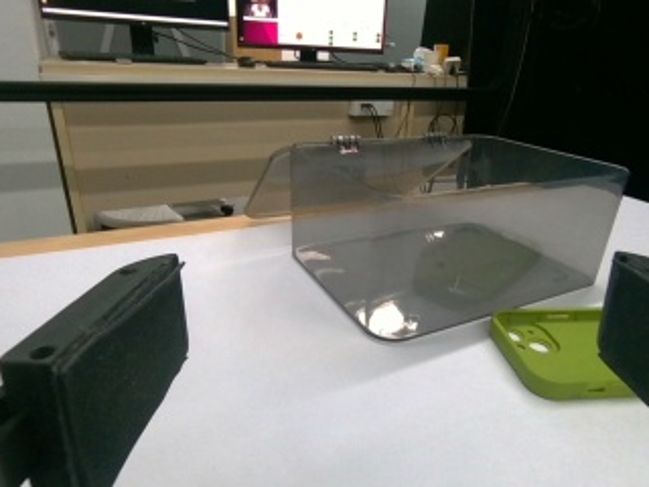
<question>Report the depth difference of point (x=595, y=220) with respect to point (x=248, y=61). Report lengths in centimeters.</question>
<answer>Something like -121.6 cm.</answer>
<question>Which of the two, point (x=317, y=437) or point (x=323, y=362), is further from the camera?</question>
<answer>Point (x=323, y=362) sits farther back.</answer>
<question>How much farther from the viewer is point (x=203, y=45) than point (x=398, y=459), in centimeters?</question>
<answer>Estimated 173.8 cm.</answer>
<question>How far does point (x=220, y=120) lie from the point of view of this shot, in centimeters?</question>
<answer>The depth is 144.0 cm.</answer>
